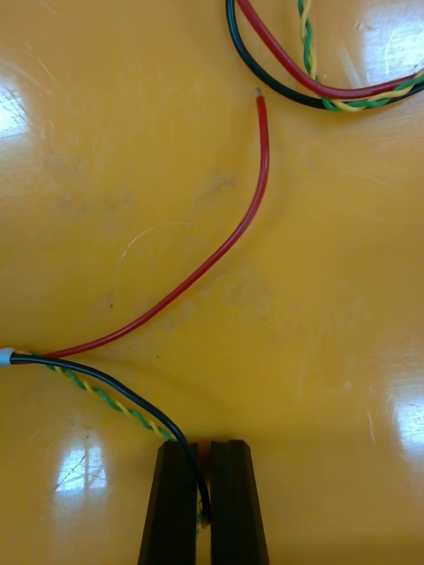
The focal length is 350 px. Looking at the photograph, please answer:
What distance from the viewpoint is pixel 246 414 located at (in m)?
0.096

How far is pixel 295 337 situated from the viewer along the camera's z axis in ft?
0.298

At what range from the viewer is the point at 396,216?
0.084 m

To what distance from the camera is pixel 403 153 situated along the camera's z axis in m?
0.080

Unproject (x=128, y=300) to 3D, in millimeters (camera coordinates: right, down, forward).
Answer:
(-19, 5, 89)

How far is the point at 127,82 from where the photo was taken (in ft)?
0.252

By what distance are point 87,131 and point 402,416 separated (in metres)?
0.110

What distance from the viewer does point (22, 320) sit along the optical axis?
90 millimetres

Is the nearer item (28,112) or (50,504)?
(28,112)

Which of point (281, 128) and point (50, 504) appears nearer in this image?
point (281, 128)

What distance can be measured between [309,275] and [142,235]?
42mm

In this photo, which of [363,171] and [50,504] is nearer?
[363,171]

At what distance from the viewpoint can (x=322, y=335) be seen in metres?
0.091

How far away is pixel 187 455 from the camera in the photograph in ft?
0.298

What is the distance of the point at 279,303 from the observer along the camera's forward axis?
8.9cm

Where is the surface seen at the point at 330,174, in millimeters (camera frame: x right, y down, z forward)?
(30, -25, 81)

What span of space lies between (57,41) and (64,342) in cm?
7.1

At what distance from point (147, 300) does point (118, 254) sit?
0.044 feet

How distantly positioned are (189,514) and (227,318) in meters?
0.046

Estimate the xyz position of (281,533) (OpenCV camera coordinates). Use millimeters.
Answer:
(24, 77, 106)

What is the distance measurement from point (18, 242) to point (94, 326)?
0.091 feet
